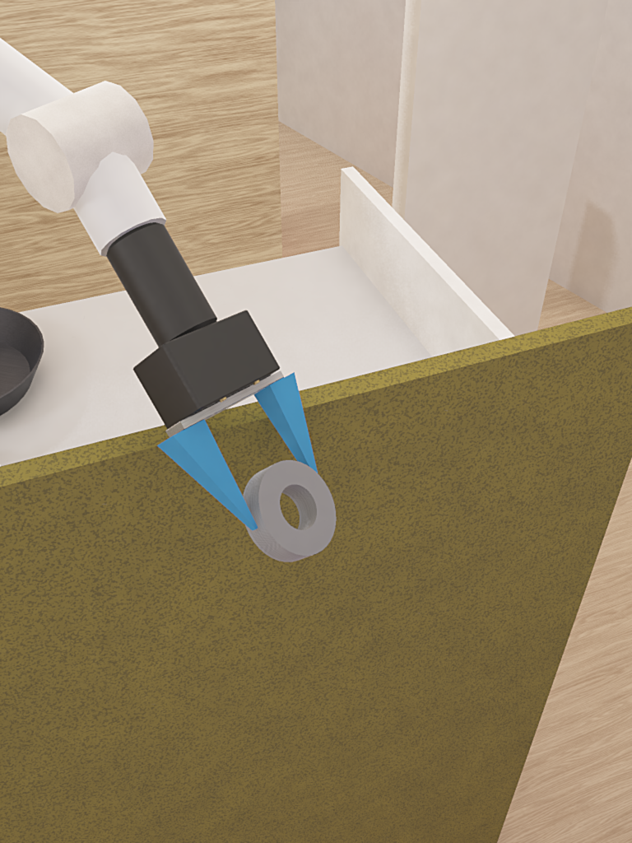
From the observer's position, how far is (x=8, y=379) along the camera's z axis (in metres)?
1.133

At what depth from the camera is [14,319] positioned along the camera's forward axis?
1177 millimetres

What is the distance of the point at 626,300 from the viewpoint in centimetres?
257.6

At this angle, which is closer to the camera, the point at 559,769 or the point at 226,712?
the point at 226,712

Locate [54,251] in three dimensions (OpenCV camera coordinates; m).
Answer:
(-0.491, -0.319, 1.602)

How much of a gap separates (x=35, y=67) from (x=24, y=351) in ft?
2.142

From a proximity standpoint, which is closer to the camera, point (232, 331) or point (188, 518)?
point (232, 331)

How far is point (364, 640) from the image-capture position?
2.869 feet

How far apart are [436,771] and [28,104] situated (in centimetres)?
98.5

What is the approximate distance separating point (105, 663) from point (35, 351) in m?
0.541

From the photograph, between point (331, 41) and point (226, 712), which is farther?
point (331, 41)

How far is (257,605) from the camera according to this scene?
767 mm

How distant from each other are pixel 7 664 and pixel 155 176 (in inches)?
43.57

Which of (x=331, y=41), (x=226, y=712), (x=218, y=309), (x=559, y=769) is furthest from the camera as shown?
(x=331, y=41)

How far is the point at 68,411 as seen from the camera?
1.092m

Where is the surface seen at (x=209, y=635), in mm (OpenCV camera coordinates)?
(-96, 192, 768)

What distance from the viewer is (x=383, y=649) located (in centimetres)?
90.1

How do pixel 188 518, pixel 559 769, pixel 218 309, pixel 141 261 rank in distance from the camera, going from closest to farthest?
pixel 141 261, pixel 188 518, pixel 218 309, pixel 559 769

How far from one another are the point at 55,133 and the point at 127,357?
659 millimetres

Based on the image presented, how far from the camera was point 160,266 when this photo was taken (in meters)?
0.557

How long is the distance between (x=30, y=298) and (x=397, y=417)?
3.839 feet

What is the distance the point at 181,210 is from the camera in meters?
1.646

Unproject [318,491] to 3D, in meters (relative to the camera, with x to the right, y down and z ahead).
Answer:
(0.001, 0.048, 0.593)
